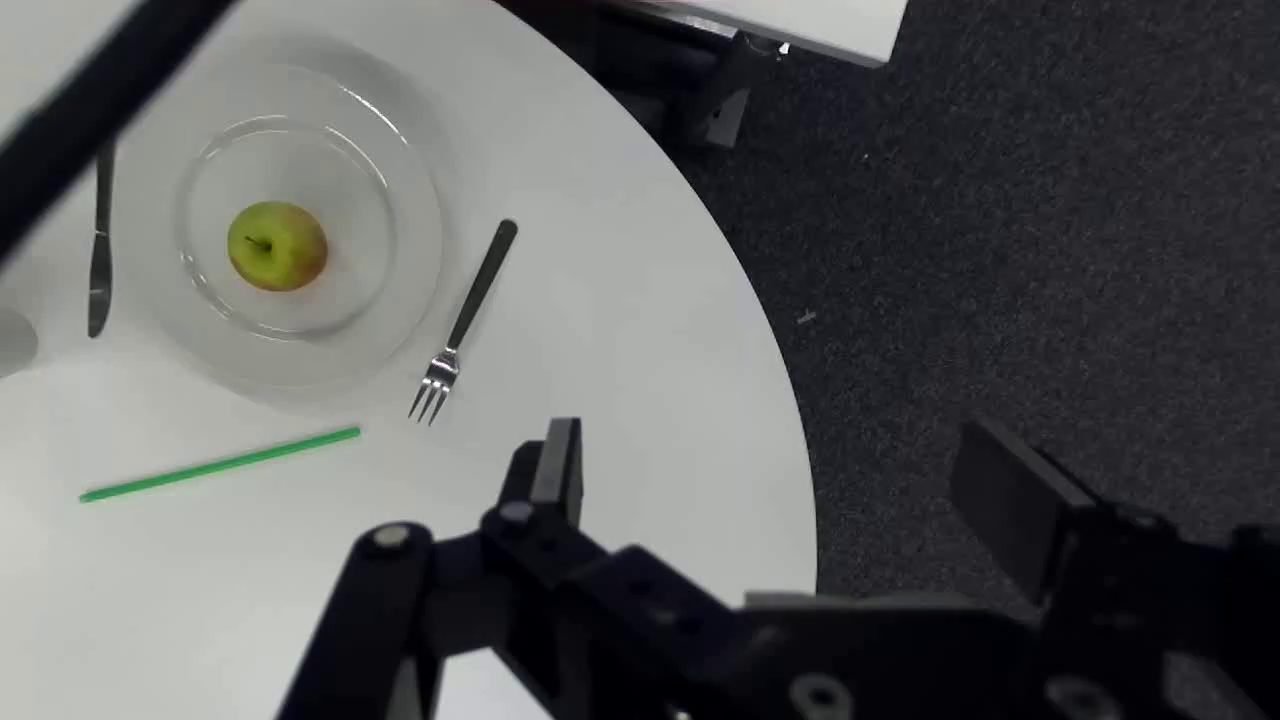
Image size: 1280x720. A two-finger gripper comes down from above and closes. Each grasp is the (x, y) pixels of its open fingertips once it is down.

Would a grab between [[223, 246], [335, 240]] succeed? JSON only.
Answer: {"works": true}

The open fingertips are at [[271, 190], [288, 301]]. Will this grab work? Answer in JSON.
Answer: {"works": true}

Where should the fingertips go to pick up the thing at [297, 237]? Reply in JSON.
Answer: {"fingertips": [[271, 188], [291, 303]]}

